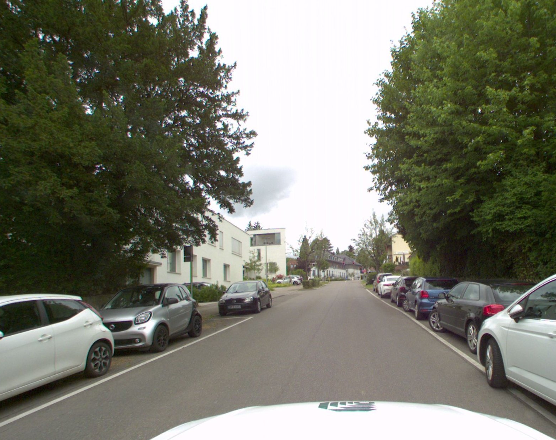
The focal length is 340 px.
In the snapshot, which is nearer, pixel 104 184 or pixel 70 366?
pixel 70 366

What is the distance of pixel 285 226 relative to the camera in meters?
72.3

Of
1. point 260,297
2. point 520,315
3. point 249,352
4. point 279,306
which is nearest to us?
point 520,315

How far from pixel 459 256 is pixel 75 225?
54.6 ft

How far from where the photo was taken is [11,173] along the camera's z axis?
801cm

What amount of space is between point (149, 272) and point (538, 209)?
19607 mm

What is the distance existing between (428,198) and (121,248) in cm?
1367

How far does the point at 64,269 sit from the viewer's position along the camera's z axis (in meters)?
11.9

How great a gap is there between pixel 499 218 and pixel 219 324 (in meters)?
10.0

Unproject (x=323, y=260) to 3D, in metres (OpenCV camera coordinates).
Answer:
(8.93, 7.68, 65.00)

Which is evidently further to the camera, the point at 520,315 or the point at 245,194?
the point at 245,194

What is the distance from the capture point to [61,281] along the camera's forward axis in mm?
11950

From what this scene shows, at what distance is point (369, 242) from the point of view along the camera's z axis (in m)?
40.0

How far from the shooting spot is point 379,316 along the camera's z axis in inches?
456

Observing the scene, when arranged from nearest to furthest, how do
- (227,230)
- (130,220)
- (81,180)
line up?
(81,180), (130,220), (227,230)

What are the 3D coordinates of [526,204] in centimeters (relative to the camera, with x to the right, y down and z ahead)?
(760, -54, 949)

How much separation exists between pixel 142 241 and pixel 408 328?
38.8 feet

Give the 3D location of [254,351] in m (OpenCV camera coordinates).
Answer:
(-0.44, 2.65, 6.95)

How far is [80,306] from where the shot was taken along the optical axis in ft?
20.6

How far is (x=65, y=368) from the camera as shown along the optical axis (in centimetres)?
550

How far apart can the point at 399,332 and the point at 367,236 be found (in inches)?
1284

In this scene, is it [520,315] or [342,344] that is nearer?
[520,315]

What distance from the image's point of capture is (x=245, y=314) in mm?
14241
